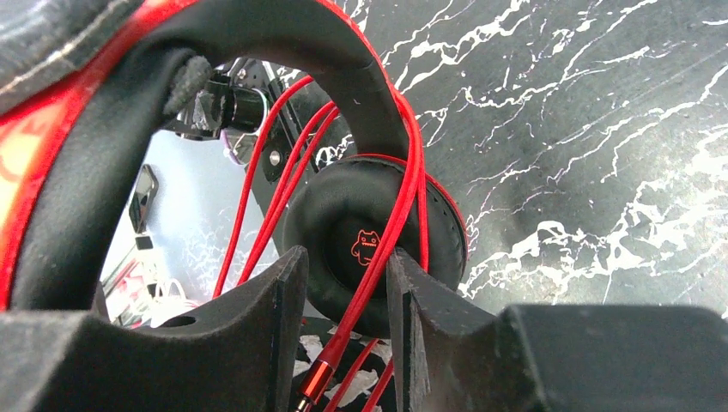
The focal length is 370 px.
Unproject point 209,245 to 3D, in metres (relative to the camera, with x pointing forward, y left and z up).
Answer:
(0.648, 0.272, -0.061)

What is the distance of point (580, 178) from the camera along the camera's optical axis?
0.969 feet

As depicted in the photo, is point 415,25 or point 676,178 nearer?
point 676,178

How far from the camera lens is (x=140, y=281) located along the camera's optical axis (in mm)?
807

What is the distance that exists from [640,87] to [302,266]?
28.2 centimetres

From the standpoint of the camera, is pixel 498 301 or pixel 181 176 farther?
pixel 181 176

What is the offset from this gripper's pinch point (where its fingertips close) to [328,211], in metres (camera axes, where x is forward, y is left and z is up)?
(0.028, 0.009, 0.017)

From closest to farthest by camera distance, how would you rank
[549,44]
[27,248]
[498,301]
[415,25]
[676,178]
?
[27,248] → [676,178] → [549,44] → [498,301] → [415,25]

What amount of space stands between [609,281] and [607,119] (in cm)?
12.4

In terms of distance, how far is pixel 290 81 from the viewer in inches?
19.60

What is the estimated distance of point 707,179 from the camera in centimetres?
24.9

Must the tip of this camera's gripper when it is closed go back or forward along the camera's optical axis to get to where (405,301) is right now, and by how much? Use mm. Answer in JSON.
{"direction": "back", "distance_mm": 54}

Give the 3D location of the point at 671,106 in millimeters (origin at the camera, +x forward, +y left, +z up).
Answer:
(259, -216, 73)

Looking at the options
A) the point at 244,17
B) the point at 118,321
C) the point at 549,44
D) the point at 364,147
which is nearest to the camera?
the point at 244,17

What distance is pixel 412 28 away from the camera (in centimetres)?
38.2

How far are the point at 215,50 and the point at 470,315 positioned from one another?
0.074m

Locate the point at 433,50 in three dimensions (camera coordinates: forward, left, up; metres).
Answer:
(0.369, -0.068, 0.159)

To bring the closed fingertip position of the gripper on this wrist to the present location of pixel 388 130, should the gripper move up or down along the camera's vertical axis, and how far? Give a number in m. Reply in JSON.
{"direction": "up", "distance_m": 0.053}

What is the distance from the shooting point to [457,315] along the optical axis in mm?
78

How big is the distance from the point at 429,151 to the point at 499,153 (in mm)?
70

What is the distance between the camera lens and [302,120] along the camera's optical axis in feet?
1.604

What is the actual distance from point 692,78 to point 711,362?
31.2cm

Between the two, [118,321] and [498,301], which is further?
[118,321]

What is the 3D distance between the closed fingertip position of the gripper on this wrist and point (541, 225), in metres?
0.229

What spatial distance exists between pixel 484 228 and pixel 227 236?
16.96 inches

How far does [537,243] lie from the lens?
31.7 centimetres

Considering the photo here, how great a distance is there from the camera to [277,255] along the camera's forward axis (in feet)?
1.744
